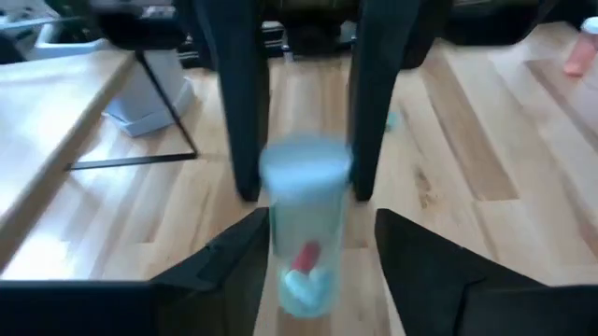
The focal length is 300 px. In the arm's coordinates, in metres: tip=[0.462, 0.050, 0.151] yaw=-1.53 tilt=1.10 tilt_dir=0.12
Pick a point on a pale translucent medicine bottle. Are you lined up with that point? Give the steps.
Pale translucent medicine bottle: at (304, 252)
Spot straight below the gripper: (328, 223)
Error right in the picture ≈ -0.008 m
Error up in the picture ≈ -0.012 m
Picture right, in the arm's axes = (cos(yaw), sin(yaw)) = (cos(-1.53), sin(-1.53)) = (0.041, -0.999)
Picture up, in the arm's axes = (-sin(yaw), cos(yaw)) = (0.999, 0.041)
Move = error right × picture right + error up × picture up = -0.008 × (0.041, -0.999) + (-0.012) × (0.999, 0.041) = (-0.012, 0.008) m
Target = tip + move = (0.462, 0.050) + (-0.012, 0.008) = (0.450, 0.058) m
Length of the move = √((-0.012)² + 0.008²) = 0.014 m
Lined up (within 0.02 m)? 0.014 < 0.02, so yes
